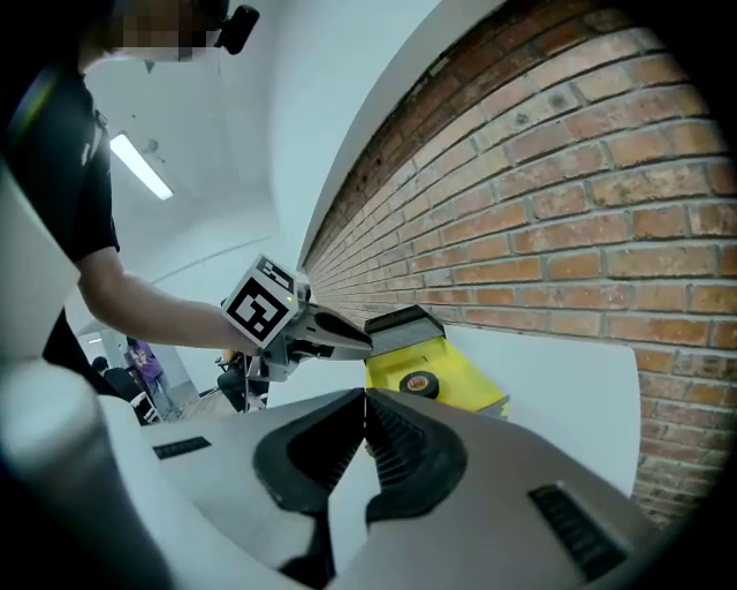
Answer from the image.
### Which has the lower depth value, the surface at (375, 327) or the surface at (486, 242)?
the surface at (486, 242)

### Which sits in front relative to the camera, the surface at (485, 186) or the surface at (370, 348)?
the surface at (370, 348)

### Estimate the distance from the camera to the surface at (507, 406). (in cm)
~16.2 centimeters

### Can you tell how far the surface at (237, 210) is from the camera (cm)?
~226.2 centimeters

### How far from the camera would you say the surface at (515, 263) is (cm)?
~30.8 centimeters

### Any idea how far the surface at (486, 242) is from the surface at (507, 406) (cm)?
~34.2 centimeters

